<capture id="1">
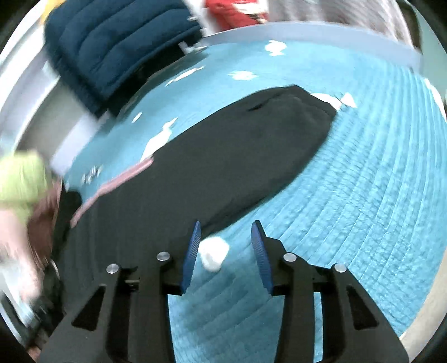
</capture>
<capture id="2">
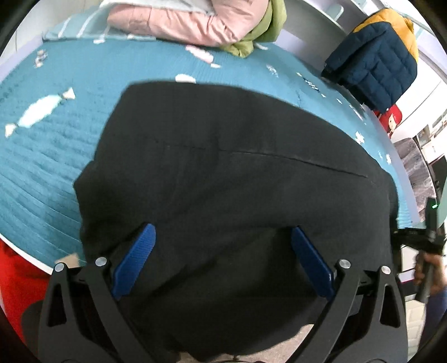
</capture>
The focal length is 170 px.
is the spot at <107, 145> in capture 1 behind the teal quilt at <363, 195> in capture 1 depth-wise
yes
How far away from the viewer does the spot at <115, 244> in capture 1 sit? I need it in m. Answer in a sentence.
From the lens, the spot at <115, 244> in capture 1 is about 0.212 metres away.
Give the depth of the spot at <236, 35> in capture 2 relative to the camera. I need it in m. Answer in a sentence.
The spot at <236, 35> in capture 2 lies at roughly 0.349 metres from the camera.
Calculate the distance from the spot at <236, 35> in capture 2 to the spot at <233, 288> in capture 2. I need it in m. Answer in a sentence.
The estimated distance from the spot at <233, 288> in capture 2 to the spot at <236, 35> in capture 2 is 0.535 metres.
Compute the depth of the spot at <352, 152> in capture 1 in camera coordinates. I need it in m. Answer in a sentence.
Looking through the camera, the spot at <352, 152> in capture 1 is about 0.156 metres away.
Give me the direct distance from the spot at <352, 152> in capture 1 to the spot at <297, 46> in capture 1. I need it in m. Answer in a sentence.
The distance from the spot at <352, 152> in capture 1 to the spot at <297, 46> in capture 1 is 0.414 metres.
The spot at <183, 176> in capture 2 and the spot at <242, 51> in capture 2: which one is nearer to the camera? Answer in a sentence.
The spot at <183, 176> in capture 2 and the spot at <242, 51> in capture 2 differ in depth, and the closer of them is the spot at <183, 176> in capture 2.
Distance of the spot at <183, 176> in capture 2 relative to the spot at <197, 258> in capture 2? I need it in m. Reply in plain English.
Straight-line distance, the spot at <197, 258> in capture 2 to the spot at <183, 176> in capture 2: 0.061 metres.
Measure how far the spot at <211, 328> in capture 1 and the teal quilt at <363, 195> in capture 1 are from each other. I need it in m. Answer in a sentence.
A straight line from the spot at <211, 328> in capture 1 to the teal quilt at <363, 195> in capture 1 would be 0.196 metres long.
